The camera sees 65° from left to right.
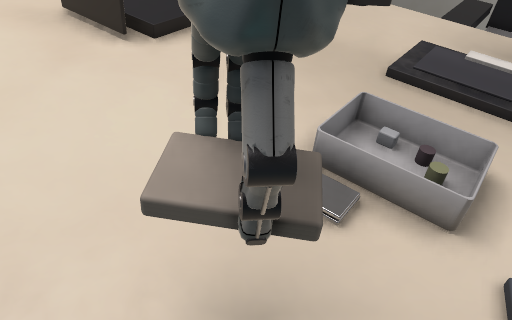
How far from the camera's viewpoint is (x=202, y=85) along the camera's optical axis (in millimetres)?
228

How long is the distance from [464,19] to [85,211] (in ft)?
4.62

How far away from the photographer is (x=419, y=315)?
346 millimetres

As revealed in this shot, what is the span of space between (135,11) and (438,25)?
688 mm

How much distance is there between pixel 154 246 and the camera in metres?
0.38

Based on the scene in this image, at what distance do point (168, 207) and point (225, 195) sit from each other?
0.03 meters

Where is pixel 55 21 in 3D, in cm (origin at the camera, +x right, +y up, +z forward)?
(-38.5, 26.6, 77.4)

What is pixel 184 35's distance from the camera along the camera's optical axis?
77.5cm

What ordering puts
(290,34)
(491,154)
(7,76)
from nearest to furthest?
(290,34) → (491,154) → (7,76)

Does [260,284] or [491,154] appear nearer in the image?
[260,284]

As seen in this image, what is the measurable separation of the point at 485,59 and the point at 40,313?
30.68 inches

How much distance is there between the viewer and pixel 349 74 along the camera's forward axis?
0.70m

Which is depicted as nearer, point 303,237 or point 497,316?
point 303,237

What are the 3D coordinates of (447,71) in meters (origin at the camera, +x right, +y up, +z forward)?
(0.329, 0.152, 0.692)

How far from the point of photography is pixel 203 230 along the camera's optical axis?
0.40 metres

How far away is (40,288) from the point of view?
0.34 meters

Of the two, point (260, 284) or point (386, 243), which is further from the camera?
point (386, 243)

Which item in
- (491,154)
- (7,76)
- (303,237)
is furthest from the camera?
(7,76)

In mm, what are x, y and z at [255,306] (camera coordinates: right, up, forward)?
(0, -124, 340)

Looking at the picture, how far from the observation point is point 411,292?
364mm

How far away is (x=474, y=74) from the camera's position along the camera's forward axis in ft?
2.27

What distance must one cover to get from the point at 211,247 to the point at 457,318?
0.23m

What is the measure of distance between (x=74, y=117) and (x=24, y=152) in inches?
3.33
